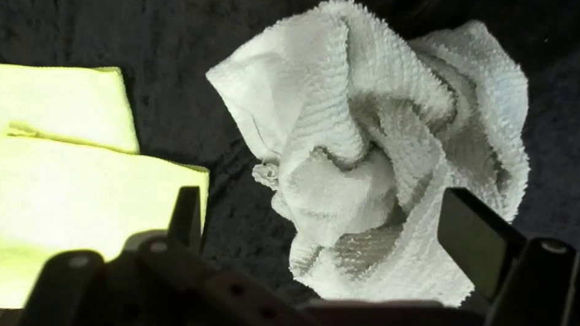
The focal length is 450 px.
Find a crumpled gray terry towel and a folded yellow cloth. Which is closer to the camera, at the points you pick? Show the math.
Crumpled gray terry towel: at (363, 162), depth ≈ 23.2 cm
Folded yellow cloth: at (39, 192), depth ≈ 34.0 cm
Comparison: 23.2 < 34.0
Closer to the camera: crumpled gray terry towel
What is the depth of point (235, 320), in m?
0.083
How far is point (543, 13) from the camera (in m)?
0.247
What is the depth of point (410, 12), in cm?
25.9
